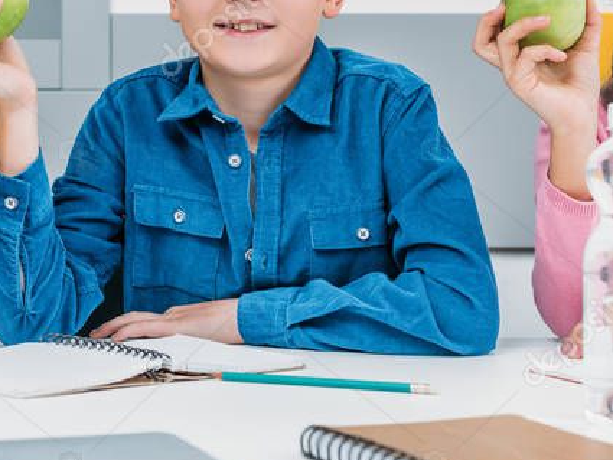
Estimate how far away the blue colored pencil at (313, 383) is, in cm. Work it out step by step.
Edges: (218, 375), (431, 390)
True size across the view ≈ 17.1 cm
Size in pixels = sqrt((431 - 218)^2 + (390 - 375)^2) = 214 px
Focal length ≈ 1350 px
Distance = focal length * true size / size in pixels = 1350 * 17.1 / 214 = 107.9 cm
